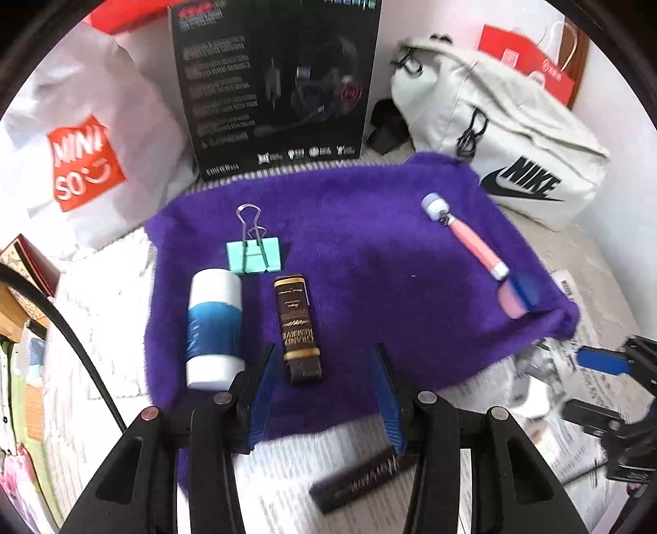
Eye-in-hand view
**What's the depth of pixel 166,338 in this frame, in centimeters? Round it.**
14cm

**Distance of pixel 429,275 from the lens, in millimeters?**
204mm

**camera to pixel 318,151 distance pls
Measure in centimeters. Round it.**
29cm

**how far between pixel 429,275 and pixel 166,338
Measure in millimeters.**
208mm

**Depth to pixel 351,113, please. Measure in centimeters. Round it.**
25cm

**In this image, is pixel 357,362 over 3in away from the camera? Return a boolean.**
true

